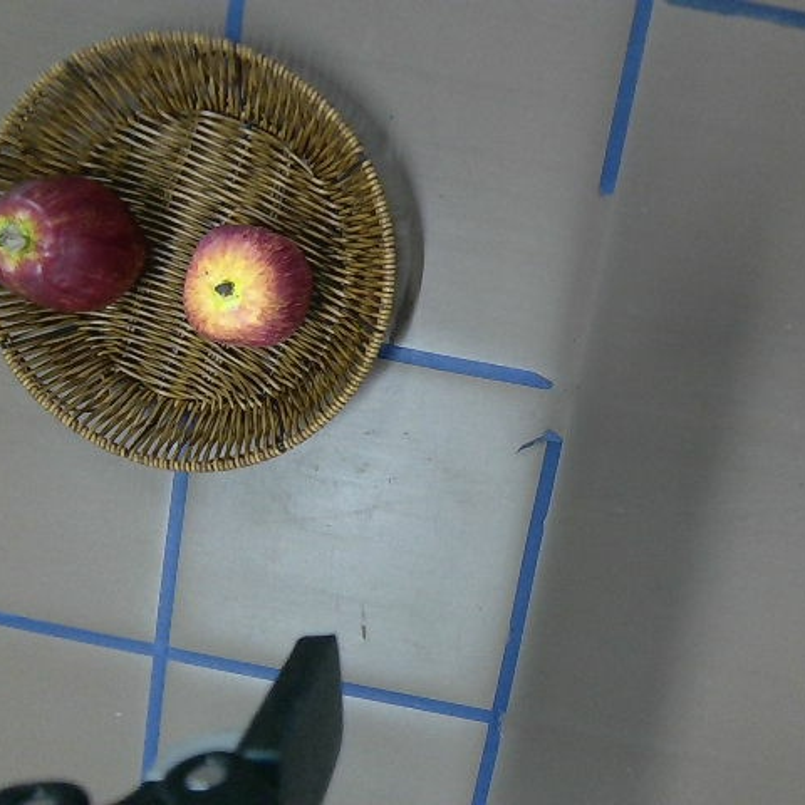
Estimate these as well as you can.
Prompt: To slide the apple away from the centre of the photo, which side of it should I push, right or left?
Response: right

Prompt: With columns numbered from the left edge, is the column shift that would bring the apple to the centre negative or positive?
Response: positive

